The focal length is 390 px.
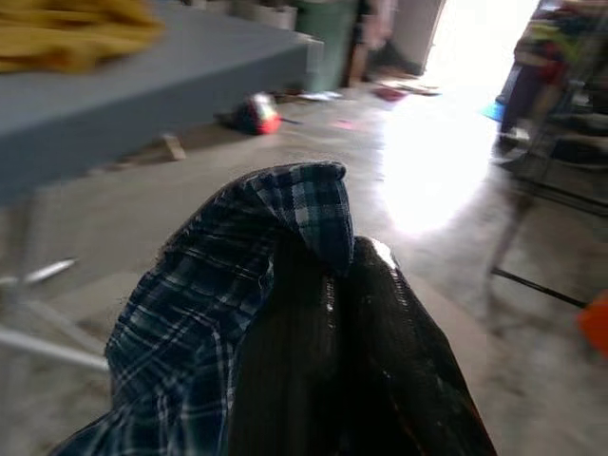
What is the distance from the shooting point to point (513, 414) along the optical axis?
86.4cm

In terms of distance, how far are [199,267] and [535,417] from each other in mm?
1018

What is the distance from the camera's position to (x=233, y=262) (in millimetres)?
113

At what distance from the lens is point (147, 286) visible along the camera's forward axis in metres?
0.130

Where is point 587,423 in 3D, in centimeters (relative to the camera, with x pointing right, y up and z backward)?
(63.7, -44.6, -87.4)

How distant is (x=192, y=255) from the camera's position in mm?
119

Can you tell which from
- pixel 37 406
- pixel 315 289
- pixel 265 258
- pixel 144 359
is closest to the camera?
pixel 315 289

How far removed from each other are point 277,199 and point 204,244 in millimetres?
45

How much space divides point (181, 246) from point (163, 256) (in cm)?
1.2

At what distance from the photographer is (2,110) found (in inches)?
9.29

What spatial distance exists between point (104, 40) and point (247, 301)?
0.296 meters

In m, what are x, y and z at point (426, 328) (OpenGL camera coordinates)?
(0.019, -0.016, -0.062)

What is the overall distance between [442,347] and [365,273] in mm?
17

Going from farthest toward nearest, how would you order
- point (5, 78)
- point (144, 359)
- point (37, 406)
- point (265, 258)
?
point (37, 406) → point (5, 78) → point (144, 359) → point (265, 258)

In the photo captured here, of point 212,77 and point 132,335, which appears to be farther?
point 212,77

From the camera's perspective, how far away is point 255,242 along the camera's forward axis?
104 millimetres

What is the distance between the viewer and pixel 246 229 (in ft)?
0.336

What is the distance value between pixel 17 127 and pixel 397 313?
25.6cm

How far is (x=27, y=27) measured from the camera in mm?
294

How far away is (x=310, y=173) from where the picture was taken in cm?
7.4

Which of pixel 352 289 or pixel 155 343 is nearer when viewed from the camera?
pixel 352 289

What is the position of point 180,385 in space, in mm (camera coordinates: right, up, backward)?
(-40, -50, -121)

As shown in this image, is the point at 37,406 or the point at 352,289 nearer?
the point at 352,289
